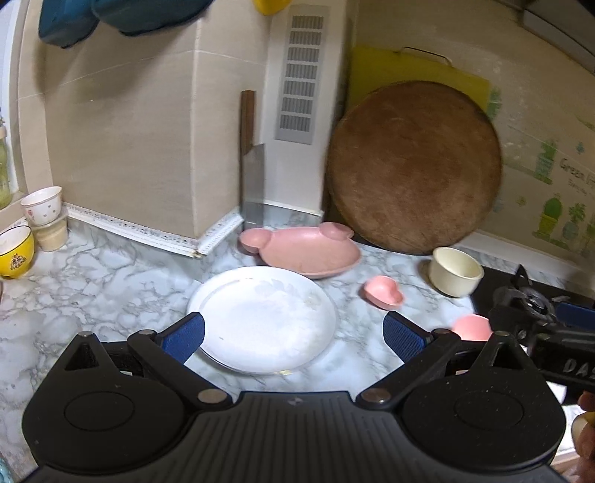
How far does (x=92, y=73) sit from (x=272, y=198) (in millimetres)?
468

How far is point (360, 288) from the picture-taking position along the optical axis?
47.7cm

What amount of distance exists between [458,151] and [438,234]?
190mm

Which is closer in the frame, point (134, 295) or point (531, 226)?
point (134, 295)

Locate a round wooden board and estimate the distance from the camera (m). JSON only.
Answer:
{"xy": [412, 167], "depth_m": 0.490}

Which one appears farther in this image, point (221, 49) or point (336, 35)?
point (336, 35)

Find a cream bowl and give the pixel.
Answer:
(455, 271)

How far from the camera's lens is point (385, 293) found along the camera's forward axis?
0.466m

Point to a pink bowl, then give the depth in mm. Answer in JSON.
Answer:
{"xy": [470, 327], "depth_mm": 355}

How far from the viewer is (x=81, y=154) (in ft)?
1.338

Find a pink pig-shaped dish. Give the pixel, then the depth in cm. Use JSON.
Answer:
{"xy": [305, 250], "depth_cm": 55.4}

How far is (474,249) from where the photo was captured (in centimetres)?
65.2

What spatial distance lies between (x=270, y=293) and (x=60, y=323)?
355 millimetres

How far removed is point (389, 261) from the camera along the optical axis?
1.855 feet

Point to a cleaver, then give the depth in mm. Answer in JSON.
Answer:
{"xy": [253, 182], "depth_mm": 533}

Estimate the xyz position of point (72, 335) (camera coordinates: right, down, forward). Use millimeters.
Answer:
(-325, 130, 296)

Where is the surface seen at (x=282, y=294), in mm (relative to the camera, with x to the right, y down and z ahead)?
(-18, 76, 439)

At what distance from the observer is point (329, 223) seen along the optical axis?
1.989 feet

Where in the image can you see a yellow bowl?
[15,250]

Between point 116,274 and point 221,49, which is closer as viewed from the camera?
point 221,49

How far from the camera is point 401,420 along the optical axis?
5.0 cm

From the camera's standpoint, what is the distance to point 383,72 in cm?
49.5

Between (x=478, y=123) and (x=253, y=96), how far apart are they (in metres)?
0.424
